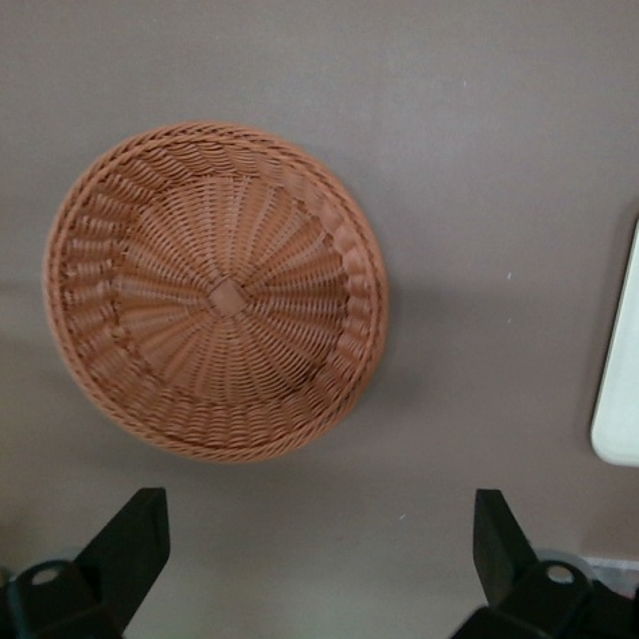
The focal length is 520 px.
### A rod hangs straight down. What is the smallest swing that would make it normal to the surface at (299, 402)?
59 degrees

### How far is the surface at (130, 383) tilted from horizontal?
61 degrees

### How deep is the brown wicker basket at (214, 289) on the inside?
4 cm

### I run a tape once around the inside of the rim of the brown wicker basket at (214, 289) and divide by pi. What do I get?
27 cm

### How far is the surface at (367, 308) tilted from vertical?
27 degrees

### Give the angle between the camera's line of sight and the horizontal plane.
75 degrees

